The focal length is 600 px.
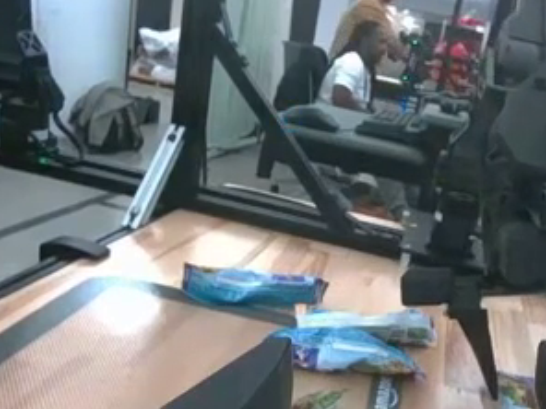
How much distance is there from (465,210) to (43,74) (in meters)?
0.579

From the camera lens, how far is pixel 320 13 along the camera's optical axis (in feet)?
17.494

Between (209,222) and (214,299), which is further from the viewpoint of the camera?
(209,222)

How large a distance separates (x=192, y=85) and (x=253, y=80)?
0.076 metres

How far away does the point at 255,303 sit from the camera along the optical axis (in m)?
0.566

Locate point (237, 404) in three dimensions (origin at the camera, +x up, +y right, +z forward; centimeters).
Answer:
(-2.6, -0.4, 7.6)

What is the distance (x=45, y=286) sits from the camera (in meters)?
0.545

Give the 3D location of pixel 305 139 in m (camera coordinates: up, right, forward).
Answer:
(0.130, 0.069, 1.221)

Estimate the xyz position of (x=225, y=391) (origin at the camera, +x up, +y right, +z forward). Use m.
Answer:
(-0.025, -0.006, 0.081)

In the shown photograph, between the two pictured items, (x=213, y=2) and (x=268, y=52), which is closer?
(x=213, y=2)

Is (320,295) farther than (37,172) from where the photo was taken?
No

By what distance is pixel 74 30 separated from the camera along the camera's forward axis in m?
4.456

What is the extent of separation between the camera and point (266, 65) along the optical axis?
5530mm

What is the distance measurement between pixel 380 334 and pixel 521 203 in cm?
18.0

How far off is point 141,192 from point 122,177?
0.332ft

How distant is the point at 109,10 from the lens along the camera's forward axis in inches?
183.71

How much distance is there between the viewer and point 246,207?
2.653 ft

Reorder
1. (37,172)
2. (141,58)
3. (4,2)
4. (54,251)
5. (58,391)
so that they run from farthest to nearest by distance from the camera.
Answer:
(141,58) → (37,172) → (4,2) → (54,251) → (58,391)

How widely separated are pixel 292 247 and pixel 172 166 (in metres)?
0.184

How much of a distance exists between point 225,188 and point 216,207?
66mm

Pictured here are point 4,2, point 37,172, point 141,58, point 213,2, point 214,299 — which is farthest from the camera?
point 141,58

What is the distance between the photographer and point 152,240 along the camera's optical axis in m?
0.695

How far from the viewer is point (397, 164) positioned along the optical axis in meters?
1.177
